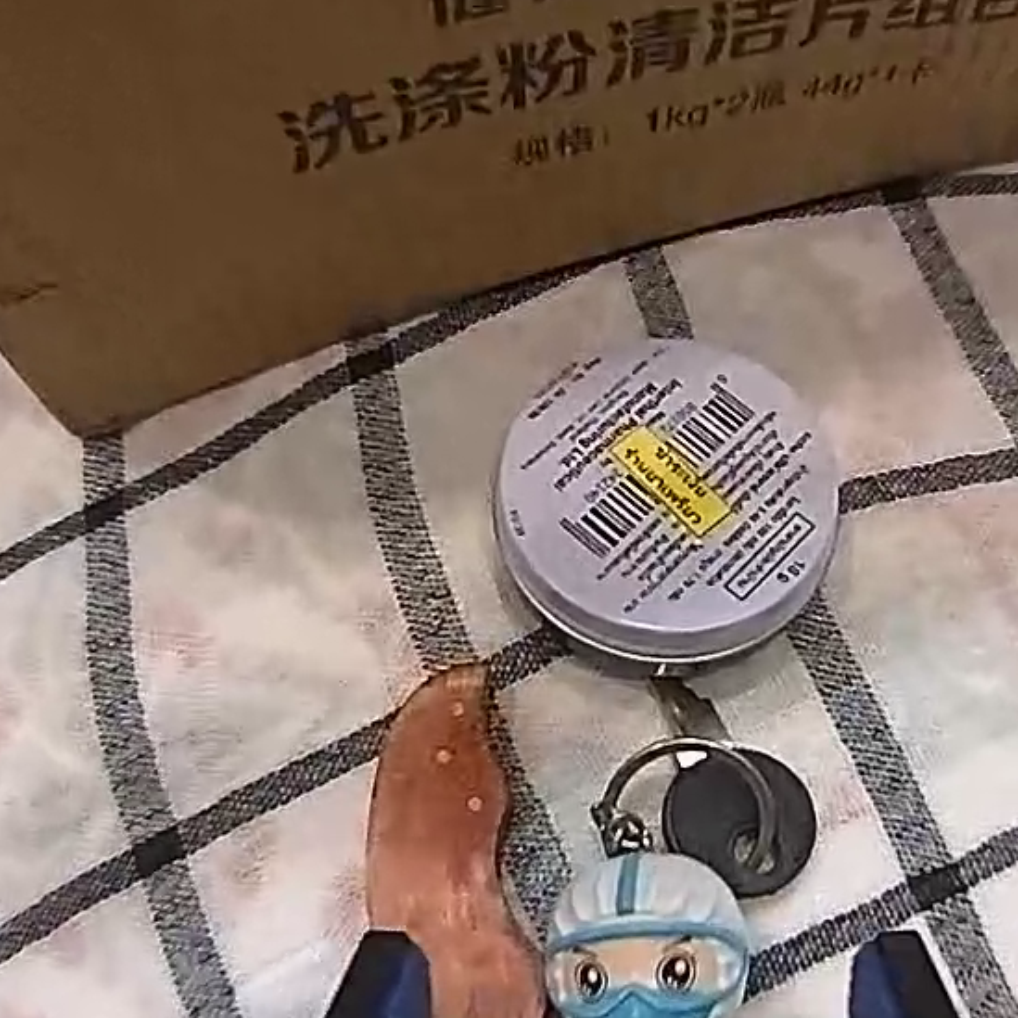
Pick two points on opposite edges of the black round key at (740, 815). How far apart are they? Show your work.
Real size ~ 2.3 cm
Edges: (677, 772), (807, 861)
Size in the image = sqrt((807 - 677)**2 + (861 - 772)**2) = 158 px
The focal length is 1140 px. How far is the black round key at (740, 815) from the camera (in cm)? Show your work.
Distance from the camera = focal length * real size / size in the image = 1140 * 2.3 / 158 = 16.6 cm
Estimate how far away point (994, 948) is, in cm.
15.9
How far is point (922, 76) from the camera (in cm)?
16.6
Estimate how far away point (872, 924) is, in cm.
16.0
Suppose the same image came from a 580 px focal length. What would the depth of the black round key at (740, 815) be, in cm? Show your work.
Distance from the camera = focal length * real size / size in the image = 580 * 2.3 / 158 = 8.4 cm
